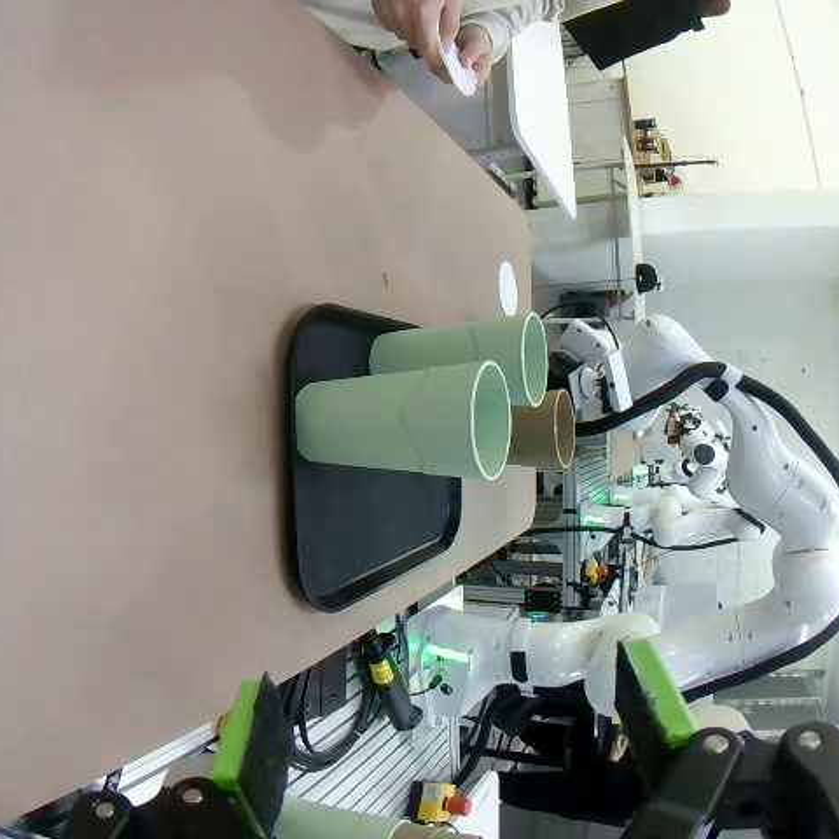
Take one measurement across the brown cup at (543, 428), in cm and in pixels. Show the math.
Real span ≈ 8.3 cm
Opposite edges: (539, 467), (547, 392)
Apparent span = √((547 − 539)² + (467 − 392)²) = 75 px
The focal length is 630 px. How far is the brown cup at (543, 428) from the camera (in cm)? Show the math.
Depth = focal length × real span ÷ apparent span = 630 × 8.3 ÷ 75 = 69.7 cm
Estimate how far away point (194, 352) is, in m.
0.39
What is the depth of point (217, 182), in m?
0.40
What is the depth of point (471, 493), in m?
0.90
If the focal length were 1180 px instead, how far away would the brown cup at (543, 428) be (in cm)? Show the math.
Depth = focal length × real span ÷ apparent span = 1180 × 8.3 ÷ 75 = 130.6 cm
